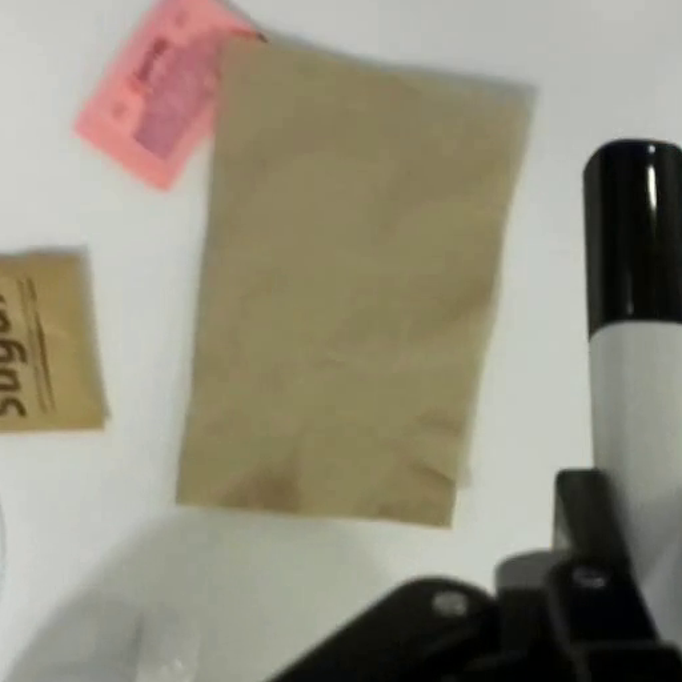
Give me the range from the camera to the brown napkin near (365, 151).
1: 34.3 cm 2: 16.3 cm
1
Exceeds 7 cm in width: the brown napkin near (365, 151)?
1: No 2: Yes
2
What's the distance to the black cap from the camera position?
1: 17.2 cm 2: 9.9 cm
1
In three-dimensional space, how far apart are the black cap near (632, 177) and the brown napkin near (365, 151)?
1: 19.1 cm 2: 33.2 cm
1
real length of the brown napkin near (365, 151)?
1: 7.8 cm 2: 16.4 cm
2
